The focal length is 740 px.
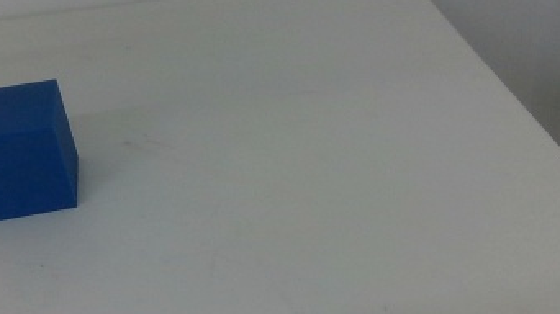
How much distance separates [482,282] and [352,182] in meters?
0.091

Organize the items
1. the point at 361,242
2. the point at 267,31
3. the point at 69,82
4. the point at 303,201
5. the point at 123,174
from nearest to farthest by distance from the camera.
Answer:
the point at 361,242, the point at 303,201, the point at 123,174, the point at 69,82, the point at 267,31

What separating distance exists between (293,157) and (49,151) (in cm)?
13.3

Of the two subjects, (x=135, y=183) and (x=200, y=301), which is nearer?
(x=200, y=301)

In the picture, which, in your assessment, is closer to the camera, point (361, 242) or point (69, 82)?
point (361, 242)

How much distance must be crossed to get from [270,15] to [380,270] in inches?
11.78

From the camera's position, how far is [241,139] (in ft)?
1.417

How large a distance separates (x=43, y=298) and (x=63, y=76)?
0.747 feet

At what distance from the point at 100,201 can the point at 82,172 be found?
0.032 meters

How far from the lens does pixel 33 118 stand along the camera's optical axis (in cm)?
36.0

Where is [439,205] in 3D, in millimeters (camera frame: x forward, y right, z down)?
(371, 78, 24)

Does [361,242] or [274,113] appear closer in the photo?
[361,242]

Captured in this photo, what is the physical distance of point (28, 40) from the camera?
22.51 inches

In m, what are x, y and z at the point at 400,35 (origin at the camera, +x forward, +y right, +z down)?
(0.534, 0.085, -0.086)

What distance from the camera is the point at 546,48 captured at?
0.688 metres

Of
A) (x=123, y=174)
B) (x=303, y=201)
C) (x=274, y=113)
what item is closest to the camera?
(x=303, y=201)

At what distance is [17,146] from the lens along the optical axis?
0.354 meters

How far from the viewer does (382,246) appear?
348 mm

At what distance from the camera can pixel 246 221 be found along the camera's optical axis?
0.368 metres

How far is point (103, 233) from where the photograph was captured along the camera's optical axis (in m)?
0.366

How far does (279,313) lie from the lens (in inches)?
12.36

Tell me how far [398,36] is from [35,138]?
282 millimetres

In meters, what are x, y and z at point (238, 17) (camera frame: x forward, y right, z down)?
(0.581, -0.033, -0.109)
